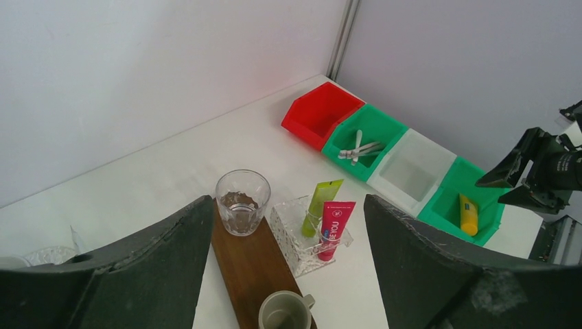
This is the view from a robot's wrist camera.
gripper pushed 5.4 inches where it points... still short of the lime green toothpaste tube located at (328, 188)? Yes.
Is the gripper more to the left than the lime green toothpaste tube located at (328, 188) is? Yes.
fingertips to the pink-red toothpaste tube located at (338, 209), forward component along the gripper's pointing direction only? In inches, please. 5.5 inches.
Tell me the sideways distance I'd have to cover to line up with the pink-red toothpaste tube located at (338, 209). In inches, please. Right 2.7 inches.
